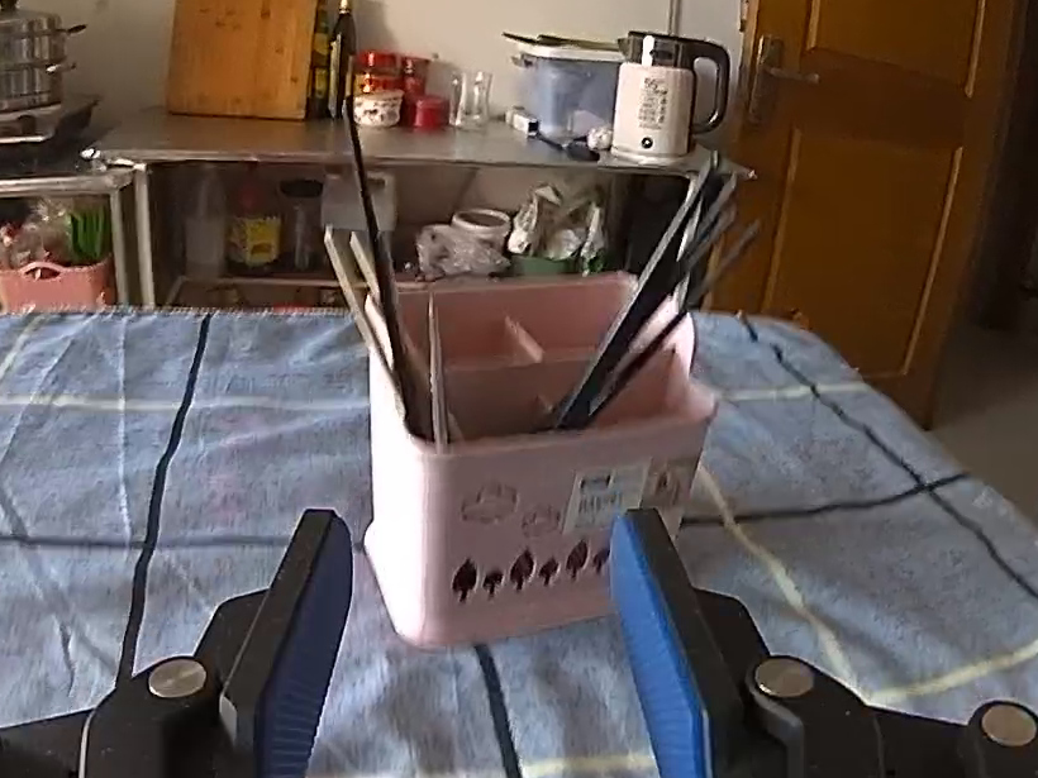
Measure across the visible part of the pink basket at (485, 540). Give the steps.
Physical size ≈ 17.3 cm
Edge pixels: (530, 280), (548, 627)
Apparent size = √((548 - 530)² + (627 - 280)²) = 347 px
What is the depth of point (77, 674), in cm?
28.6
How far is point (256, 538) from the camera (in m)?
0.392
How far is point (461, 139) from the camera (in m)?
1.461
